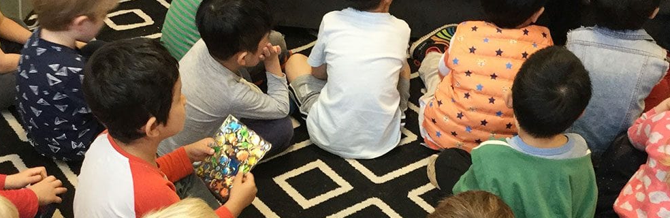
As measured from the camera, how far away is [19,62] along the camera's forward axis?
6.80ft

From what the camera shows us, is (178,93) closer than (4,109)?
Yes

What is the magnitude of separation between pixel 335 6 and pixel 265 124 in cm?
72

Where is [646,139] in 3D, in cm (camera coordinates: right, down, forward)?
(80, 8, 194)

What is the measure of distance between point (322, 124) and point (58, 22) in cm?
78

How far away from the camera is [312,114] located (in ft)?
7.42

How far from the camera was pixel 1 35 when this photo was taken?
2473 millimetres

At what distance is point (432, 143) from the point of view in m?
2.25

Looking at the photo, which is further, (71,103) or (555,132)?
(71,103)

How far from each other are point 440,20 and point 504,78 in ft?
2.31

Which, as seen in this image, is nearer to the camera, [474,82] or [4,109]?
[474,82]

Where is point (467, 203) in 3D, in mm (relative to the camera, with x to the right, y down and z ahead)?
(248, 176, 1412)

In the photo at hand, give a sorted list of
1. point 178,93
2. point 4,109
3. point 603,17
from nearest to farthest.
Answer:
point 178,93
point 603,17
point 4,109

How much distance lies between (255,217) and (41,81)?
676 millimetres

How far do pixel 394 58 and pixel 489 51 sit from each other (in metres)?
0.27

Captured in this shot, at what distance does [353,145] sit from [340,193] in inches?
6.7

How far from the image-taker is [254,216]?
6.65 ft

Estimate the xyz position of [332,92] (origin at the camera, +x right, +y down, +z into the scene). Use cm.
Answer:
(-1, -5, 219)

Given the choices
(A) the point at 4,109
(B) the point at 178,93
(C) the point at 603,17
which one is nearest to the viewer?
(B) the point at 178,93

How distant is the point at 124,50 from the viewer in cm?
154

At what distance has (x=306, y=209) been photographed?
80.8 inches

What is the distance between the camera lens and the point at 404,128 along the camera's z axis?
7.76 feet

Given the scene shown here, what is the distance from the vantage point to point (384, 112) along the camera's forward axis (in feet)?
7.16
